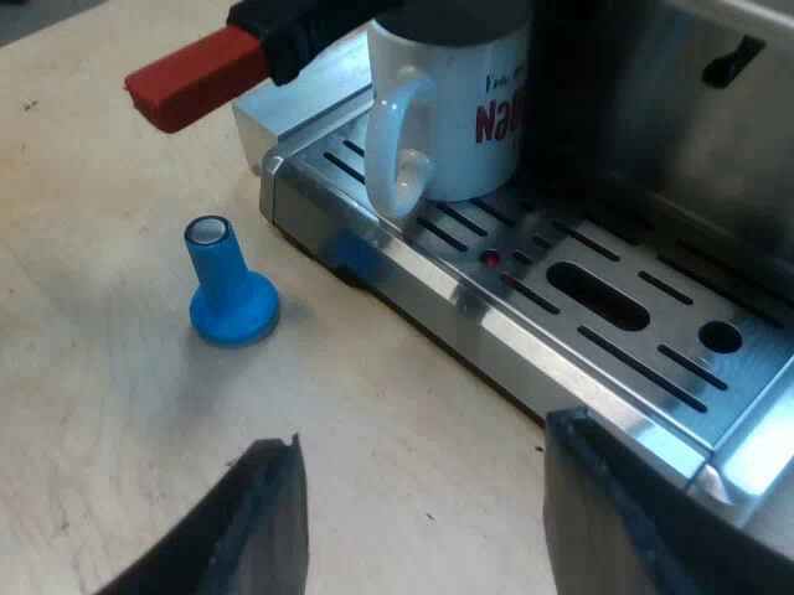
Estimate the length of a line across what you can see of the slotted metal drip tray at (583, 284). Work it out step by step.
Real span ≈ 28.0 cm
Opposite edges: (301, 150), (764, 394)
Span in pixels = √((764 - 301)² + (394 - 150)²) = 523 px
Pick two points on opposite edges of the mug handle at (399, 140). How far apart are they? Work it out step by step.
Real span ≈ 7.0 cm
Opposite edges: (399, 70), (399, 216)
Span in pixels = 216 - 70 = 146 px
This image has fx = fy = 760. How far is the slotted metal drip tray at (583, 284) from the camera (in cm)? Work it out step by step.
Depth = focal length × real span / span in pixels = 760 × 28.0 / 523 = 40.7 cm
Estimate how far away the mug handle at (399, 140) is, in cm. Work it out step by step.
Depth = focal length × real span / span in pixels = 760 × 7.0 / 146 = 36.4 cm
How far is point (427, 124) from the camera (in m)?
0.38
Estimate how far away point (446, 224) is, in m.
0.41
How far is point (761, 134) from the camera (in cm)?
34.3
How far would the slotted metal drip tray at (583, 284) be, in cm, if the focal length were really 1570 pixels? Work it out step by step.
Depth = focal length × real span / span in pixels = 1570 × 28.0 / 523 = 84.1 cm
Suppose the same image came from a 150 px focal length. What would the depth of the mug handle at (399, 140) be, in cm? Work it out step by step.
Depth = focal length × real span / span in pixels = 150 × 7.0 / 146 = 7.2 cm
